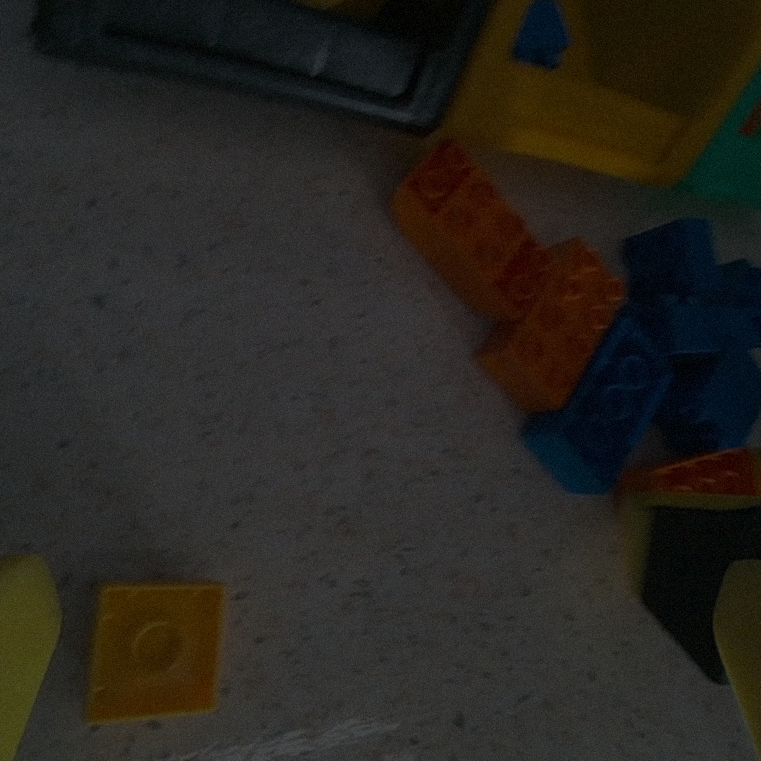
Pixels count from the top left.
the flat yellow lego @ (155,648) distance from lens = 16.9 cm.
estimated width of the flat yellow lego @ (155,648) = 3.2 cm.
